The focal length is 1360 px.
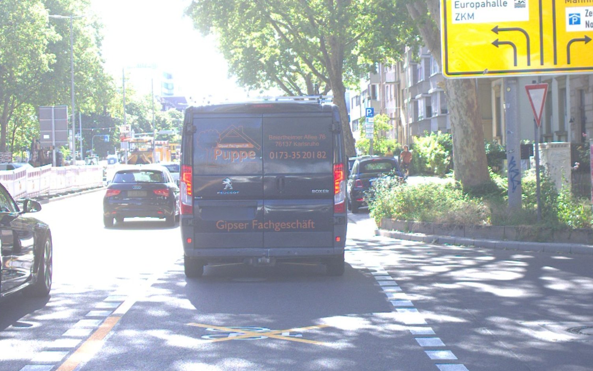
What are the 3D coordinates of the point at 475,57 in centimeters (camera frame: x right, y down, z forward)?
(321, -229, 2436)

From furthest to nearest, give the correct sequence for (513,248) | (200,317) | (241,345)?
(513,248) > (200,317) > (241,345)

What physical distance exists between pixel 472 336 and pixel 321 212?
176 inches

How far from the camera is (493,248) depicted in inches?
894

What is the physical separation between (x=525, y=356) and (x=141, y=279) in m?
7.36

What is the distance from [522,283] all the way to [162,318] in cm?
508

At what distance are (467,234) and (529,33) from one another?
3.73 meters

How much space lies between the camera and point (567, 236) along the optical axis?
22.1 metres

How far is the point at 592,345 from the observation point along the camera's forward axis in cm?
1114

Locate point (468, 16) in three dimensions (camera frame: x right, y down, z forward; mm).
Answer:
(3094, -3005, 24334)

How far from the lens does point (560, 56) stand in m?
24.1

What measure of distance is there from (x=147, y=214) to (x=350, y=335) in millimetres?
19671

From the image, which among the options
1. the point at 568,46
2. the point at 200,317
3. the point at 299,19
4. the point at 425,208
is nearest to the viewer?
the point at 200,317

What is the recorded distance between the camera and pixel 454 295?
1473cm

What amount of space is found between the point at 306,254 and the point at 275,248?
40 cm

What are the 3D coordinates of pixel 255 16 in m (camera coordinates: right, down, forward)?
(-1.87, -7.76, 62.51)

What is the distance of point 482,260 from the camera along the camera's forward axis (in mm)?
19421

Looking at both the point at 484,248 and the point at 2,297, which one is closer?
the point at 2,297

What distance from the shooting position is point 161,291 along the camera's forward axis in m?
15.3

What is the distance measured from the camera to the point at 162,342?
447 inches

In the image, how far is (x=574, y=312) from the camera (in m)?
13.2

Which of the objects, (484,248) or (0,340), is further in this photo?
(484,248)

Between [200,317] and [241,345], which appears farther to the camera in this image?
[200,317]
